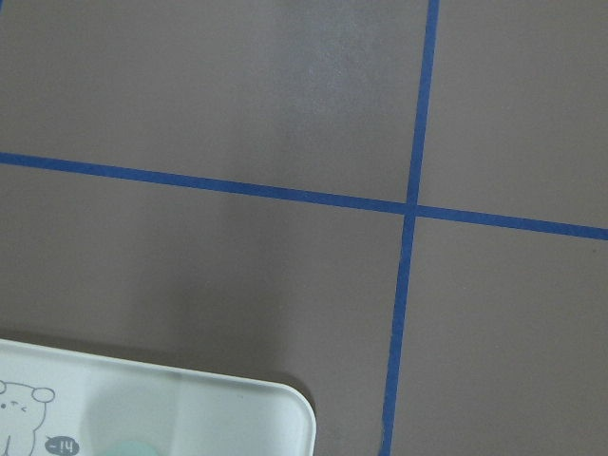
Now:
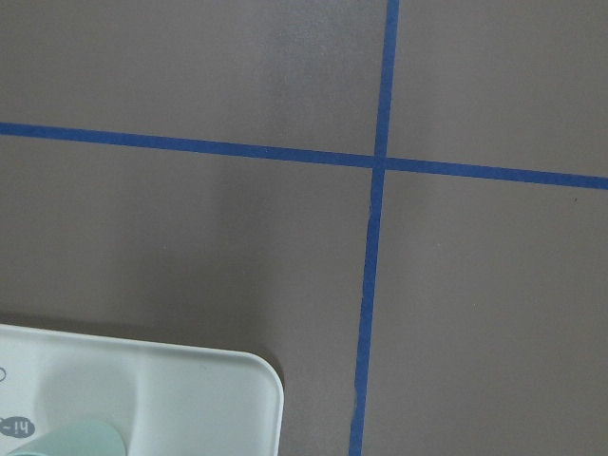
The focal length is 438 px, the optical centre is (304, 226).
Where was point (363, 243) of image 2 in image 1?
[393, 284]
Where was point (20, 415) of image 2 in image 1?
[66, 435]
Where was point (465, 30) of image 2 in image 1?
[492, 91]
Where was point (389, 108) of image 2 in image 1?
[420, 160]
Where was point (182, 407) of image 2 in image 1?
[219, 433]
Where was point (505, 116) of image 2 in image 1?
[529, 170]
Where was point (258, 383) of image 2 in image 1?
[291, 413]
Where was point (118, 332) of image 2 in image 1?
[161, 359]
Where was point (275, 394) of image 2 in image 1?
[307, 425]
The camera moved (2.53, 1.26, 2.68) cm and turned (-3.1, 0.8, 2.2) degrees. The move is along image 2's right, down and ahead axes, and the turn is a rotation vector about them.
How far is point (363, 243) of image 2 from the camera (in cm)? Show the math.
Same point in image 1: (393, 284)
Lens distortion: small
Corrected for the turn = (393, 284) rotated by (3.1, -0.8, -2.2) degrees = (388, 257)
Parallax in x = 388 − 363 = 25 px
Pixels from centre = 388 − 304 = 84 px
Depth = (focal length × move right − pixels from centre × move ahead) ÷ parallax = (438 × 2.53 − 84 × 2.68) ÷ 25 = (1108.14 − 225.12) ÷ 25 = 883.02 ÷ 25 = 35.3 cm
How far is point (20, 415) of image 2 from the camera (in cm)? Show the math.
Same point in image 1: (66, 435)
Lens distortion: small
Corrected for the turn = (66, 435) rotated by (3.1, -0.8, -2.2) degrees = (72, 417)
Parallax in x = 72 − 20 = 52 px
Pixels from centre = 72 − 304 = -232 px
Depth = (focal length × move right − pixels from centre × move ahead) ÷ parallax = (438 × 2.53 − (-232) × 2.68) ÷ 52 = (1108.14 − (-621.76)) ÷ 52 = 1729.9 ÷ 52 = 33.3 cm
